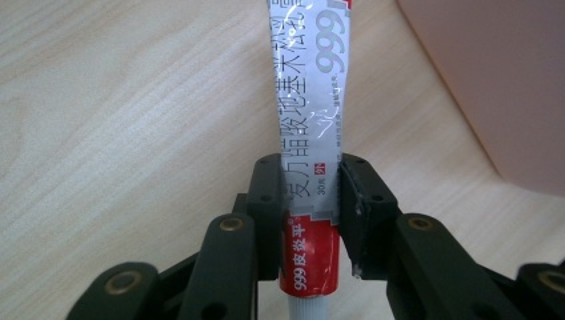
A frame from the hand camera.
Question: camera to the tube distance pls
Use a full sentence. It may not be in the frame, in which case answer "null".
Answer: The distance from the camera to the tube is 95 mm.

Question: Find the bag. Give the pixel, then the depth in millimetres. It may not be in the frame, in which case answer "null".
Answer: null

